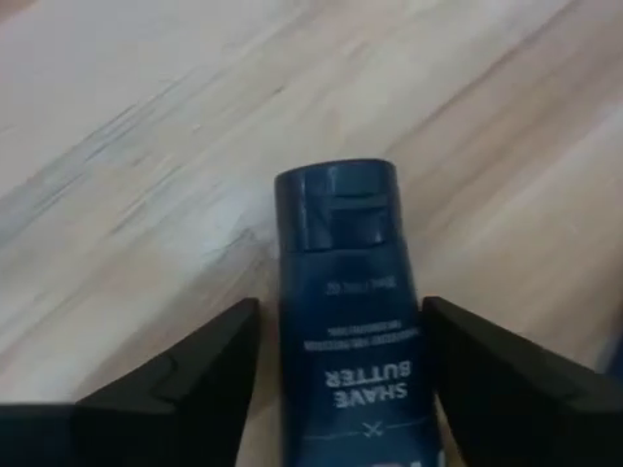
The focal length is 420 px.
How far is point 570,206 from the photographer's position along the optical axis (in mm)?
116

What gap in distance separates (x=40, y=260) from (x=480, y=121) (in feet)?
0.398

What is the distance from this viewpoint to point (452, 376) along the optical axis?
8.8 centimetres

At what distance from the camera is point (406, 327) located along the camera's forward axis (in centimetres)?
8.5

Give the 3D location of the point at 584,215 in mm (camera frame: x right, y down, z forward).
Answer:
(75, -5, 116)

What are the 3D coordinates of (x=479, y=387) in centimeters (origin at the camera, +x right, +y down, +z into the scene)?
(3.1, 2.9, 7.8)

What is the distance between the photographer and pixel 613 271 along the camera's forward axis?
114 mm

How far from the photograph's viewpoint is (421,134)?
0.115 m

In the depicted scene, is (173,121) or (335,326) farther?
(173,121)

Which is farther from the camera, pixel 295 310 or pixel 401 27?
pixel 401 27

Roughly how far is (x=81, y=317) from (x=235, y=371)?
4.7cm

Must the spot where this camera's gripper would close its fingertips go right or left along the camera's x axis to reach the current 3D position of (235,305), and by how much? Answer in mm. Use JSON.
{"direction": "left", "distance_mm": 27}

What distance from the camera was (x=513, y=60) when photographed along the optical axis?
0.397 ft

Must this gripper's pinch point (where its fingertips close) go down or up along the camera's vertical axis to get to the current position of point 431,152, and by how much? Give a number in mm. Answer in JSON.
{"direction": "up", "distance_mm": 42}

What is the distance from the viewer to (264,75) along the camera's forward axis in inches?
4.49

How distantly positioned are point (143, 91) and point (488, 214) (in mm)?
98

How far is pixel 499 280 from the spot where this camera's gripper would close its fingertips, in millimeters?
42

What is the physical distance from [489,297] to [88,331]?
0.102 meters

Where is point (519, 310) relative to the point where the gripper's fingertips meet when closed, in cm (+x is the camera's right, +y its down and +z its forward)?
(4.6, 0.0, 0.1)

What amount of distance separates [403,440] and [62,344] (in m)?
0.081

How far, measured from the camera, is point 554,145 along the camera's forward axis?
118 mm

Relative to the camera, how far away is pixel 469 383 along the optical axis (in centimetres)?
8.1

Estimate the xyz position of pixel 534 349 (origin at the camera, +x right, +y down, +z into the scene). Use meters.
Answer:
(0.040, 0.021, 0.075)

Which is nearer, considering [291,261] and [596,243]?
[291,261]

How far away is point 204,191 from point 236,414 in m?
0.055
